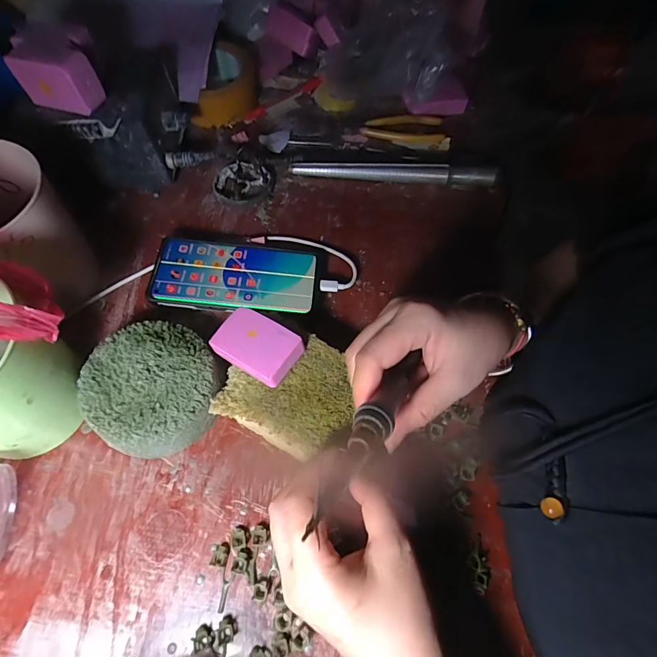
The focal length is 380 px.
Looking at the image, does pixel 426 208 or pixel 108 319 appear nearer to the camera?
pixel 108 319

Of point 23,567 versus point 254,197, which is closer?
point 23,567

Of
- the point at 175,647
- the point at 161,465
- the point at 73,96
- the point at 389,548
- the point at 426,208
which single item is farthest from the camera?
the point at 426,208

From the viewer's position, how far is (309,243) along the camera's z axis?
41.2cm

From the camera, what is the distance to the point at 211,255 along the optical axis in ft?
1.224

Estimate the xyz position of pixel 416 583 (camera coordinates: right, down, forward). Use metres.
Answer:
(0.047, 0.138, 0.207)

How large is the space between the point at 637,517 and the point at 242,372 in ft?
0.832

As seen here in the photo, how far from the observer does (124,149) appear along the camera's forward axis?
1.240ft

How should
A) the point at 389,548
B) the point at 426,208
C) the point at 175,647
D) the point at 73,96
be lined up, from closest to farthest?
the point at 389,548 → the point at 175,647 → the point at 73,96 → the point at 426,208

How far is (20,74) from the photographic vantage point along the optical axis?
1.111ft

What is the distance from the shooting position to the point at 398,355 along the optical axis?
0.236m

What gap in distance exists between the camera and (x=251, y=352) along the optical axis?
0.955ft

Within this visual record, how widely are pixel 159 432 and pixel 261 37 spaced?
0.537m

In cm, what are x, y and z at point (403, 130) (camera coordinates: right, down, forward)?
(10.0, -26.5, 50.4)

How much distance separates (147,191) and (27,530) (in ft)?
1.127

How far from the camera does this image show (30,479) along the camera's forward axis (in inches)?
11.64

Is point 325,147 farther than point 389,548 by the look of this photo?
Yes

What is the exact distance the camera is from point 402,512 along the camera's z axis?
290 millimetres

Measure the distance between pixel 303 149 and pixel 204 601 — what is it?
0.471 meters

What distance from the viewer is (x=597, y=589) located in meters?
0.177

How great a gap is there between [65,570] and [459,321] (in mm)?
327

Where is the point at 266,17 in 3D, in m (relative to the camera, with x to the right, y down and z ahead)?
(-0.085, -0.422, 0.507)

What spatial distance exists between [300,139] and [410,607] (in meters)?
0.493
